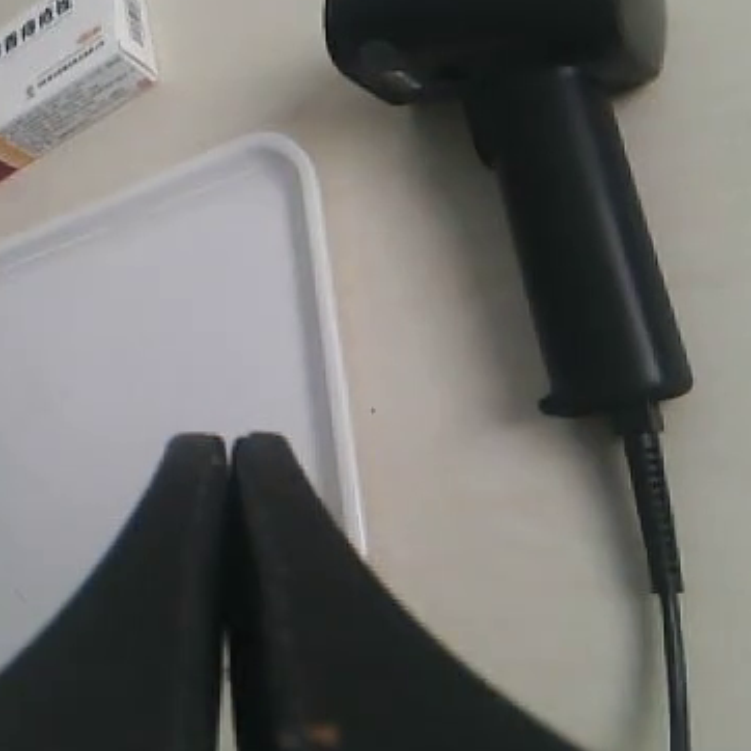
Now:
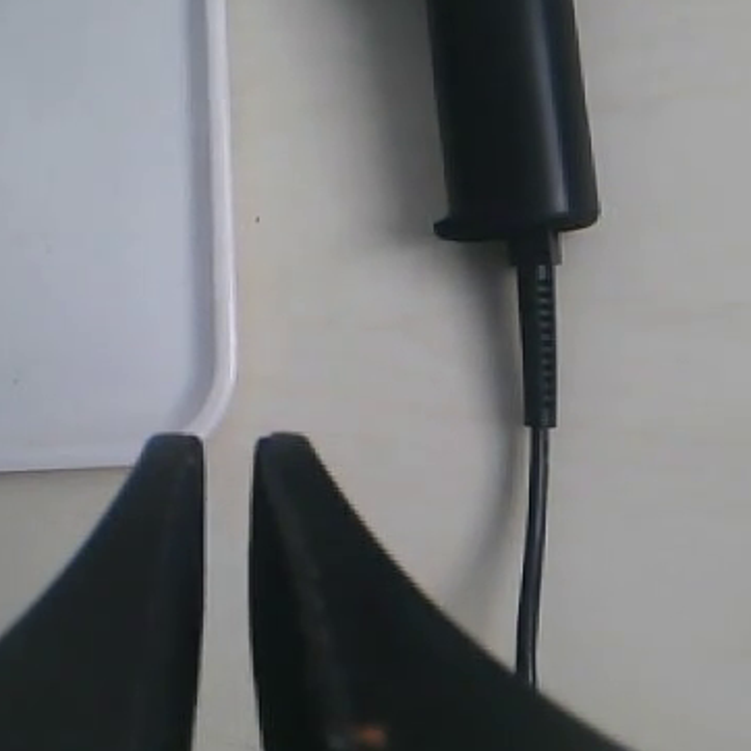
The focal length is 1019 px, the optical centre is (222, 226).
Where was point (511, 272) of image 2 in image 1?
[618, 443]
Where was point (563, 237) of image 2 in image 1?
[662, 406]
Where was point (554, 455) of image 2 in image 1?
[688, 622]
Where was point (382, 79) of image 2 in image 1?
[473, 273]
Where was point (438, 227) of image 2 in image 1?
[542, 404]
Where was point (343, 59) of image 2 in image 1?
[435, 257]
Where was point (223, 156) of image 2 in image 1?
[334, 354]
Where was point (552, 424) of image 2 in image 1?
[680, 589]
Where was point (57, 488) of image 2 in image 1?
hidden
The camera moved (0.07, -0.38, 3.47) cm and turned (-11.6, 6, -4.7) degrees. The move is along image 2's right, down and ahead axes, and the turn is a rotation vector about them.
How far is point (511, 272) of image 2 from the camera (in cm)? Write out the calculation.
Same point in image 1: (618, 443)
Lens distortion: small
Without the rotation = (618, 443) rotated by (11.6, -6, 4.7) degrees = (482, 255)
Shift in x = 482 - 511 = -29 px
Pixels from centre = 482 - 222 = 260 px
Depth = (focal length * move right - pixels from centre * move ahead) / shift = (1019 * 0.07 - 260 * 3.47) / (-29) = (71.33 - 902.2) / (-29) = -830.87 / (-29) = 28.7 cm
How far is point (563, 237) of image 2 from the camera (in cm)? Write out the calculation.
Same point in image 1: (662, 406)
Lens distortion: small
Without the rotation = (662, 406) rotated by (11.6, -6, 4.7) degrees = (527, 224)
Shift in x = 527 - 563 = -36 px
Pixels from centre = 527 - 222 = 305 px
Depth = (focal length * move right - pixels from centre * move ahead) / shift = (1019 * 0.07 - 305 * 3.47) / (-36) = (71.33 - 1058.35) / (-36) = -987.02 / (-36) = 27.4 cm
